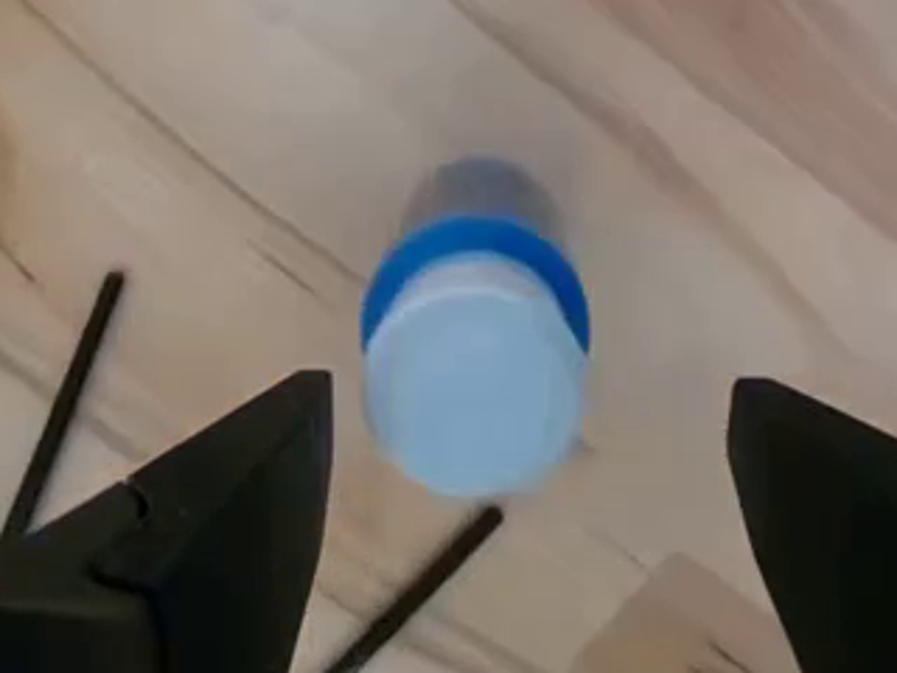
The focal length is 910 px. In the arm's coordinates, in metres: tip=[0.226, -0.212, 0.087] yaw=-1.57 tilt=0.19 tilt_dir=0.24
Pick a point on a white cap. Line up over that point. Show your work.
White cap: pixel (477, 360)
Spot straight below the gripper: (533, 390)
Offset right in the image ≈ -0.007 m
Offset up in the image ≈ 0.004 m
Image right, in the arm's axes = (cos(yaw), sin(yaw)) = (cos(-1.57), sin(-1.57)) = (0.001, -1.000)
Image up, in the arm's axes = (-sin(yaw), cos(yaw)) = (1.000, 0.001)
Move = offset right × image right + offset up × image up = -0.007 × (0.001, -1.000) + 0.004 × (1.000, 0.001) = (0.004, 0.007) m
Goal = tip + move = (0.226, -0.212) + (0.004, 0.007) = (0.230, -0.205) m
Length of the move = √(0.004² + 0.007²) = 0.008 m
Lined up before moving (within 0.02 m)? 0.008 < 0.02, so yes
